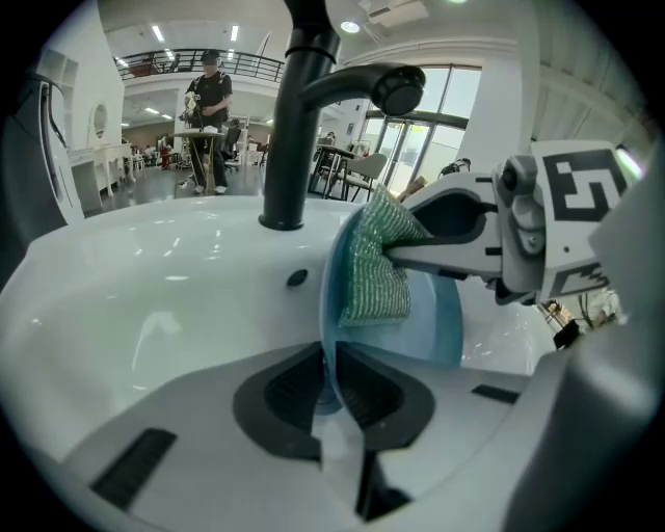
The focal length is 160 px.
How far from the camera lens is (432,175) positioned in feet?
9.967

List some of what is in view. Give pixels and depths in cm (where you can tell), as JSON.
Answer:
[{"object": "blue plate", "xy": [449, 323]}, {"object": "black faucet", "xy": [295, 125], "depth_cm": 9.7}]

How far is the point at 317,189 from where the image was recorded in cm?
240.6

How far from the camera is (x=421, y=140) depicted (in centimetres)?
300.7

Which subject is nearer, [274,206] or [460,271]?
[460,271]

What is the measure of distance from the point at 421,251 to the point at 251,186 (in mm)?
2574

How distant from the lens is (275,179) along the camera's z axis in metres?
0.122

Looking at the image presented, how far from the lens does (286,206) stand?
135mm

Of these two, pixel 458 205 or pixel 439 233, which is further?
pixel 439 233

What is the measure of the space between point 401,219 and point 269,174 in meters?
0.122

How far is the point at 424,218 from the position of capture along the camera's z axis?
0.464 ft

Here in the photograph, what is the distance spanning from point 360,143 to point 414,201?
17.268 feet

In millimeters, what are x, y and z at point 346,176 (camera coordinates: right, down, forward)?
(173, -903, 1452)

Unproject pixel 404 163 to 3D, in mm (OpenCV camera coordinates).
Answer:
(2023, -2739, 3542)

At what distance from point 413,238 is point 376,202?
0.170ft

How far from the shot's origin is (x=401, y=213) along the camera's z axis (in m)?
0.126

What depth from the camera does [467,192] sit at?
102 millimetres

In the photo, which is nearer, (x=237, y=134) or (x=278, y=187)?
(x=278, y=187)
